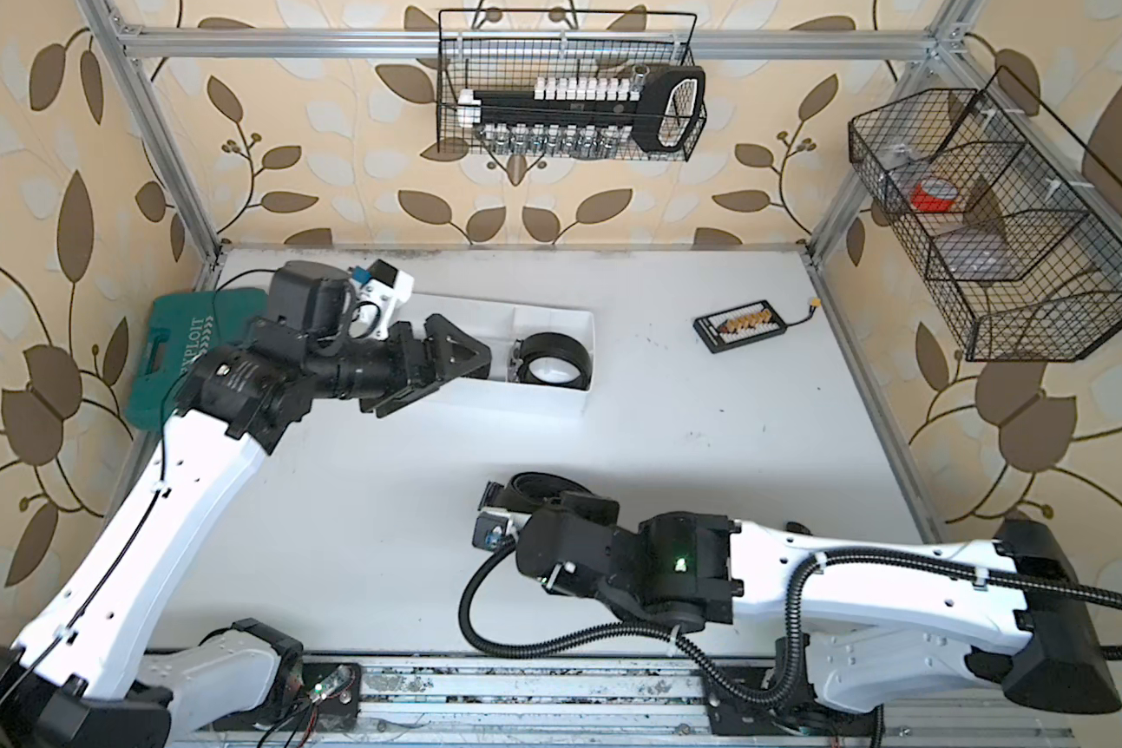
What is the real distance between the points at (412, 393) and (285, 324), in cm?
13.6
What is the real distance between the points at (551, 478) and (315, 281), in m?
0.453
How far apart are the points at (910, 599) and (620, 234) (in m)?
0.881
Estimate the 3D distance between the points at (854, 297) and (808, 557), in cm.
87.7
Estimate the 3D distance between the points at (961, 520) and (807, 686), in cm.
46.2
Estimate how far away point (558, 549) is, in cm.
51.1
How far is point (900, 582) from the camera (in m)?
0.438
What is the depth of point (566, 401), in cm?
96.6
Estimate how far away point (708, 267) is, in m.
1.194
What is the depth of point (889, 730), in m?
0.738
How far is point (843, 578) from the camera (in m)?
0.452
